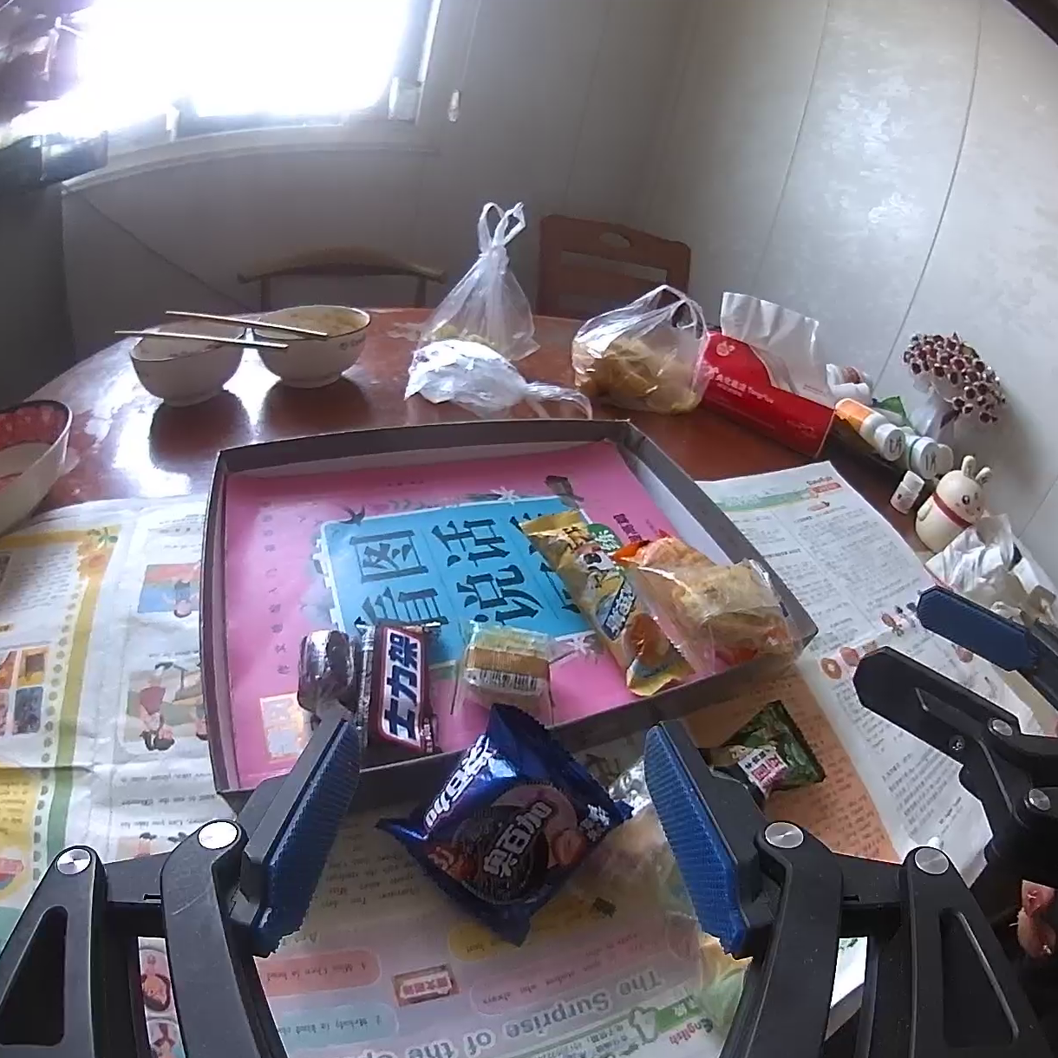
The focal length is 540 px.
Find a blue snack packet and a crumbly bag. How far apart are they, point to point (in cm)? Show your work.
Blue snack packet: at (519, 811), depth ≈ 16.7 cm
Crumbly bag: at (563, 537), depth ≈ 28.4 cm
Offset across the image ≈ 10.4 cm
Depth offset = 28.4 − 16.7 = 11.7 cm
Distance = √(offset across the image² + depth offset²) = √(10.4² + 11.7²) = 15.7 cm
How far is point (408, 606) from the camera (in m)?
0.27
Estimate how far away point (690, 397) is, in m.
0.53
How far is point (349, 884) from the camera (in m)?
0.18
